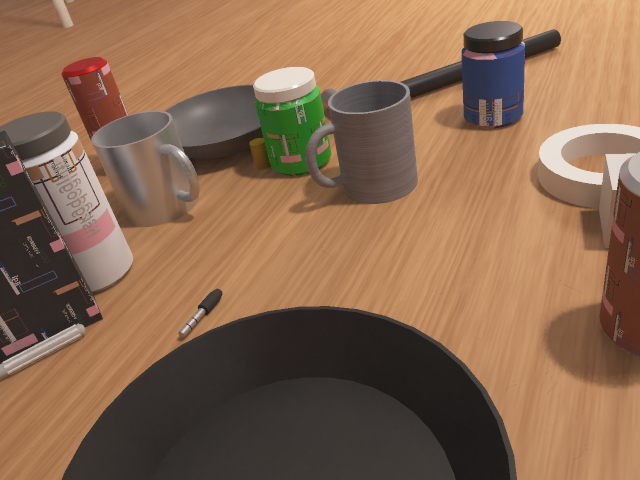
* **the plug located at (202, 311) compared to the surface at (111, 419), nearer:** the surface at (111, 419)
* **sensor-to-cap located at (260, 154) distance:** 657mm
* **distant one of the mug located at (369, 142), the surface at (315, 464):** the mug located at (369, 142)
